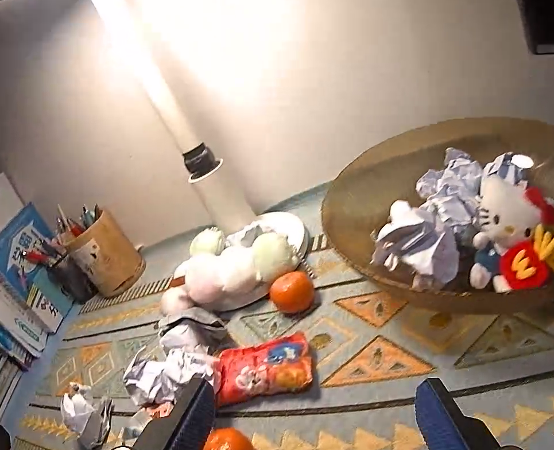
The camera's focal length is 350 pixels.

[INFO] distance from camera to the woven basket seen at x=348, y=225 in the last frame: 31.5cm
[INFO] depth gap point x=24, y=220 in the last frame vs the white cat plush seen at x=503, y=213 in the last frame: 32.6cm
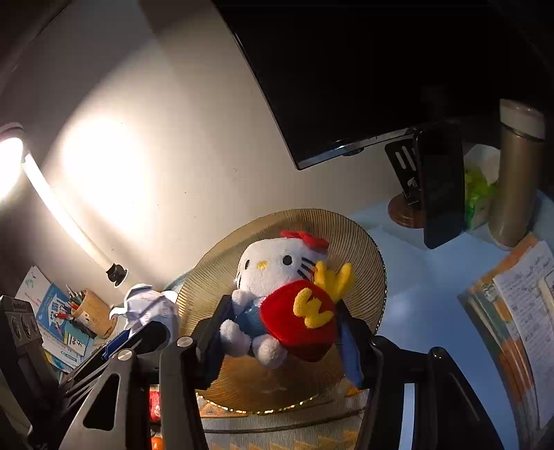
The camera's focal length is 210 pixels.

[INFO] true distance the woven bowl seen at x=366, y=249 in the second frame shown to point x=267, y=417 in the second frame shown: 22.3cm
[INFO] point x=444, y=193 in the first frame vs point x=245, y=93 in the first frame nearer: point x=444, y=193 in the first frame
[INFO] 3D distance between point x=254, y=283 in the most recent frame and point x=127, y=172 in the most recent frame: 30.6cm
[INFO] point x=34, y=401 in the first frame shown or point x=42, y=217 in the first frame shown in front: point x=34, y=401 in the first frame shown
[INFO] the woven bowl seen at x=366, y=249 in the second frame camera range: 22.0cm
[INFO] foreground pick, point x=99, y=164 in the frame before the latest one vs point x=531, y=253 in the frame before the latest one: point x=531, y=253 in the frame before the latest one
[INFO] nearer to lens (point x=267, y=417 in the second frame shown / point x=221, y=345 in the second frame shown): point x=221, y=345 in the second frame shown
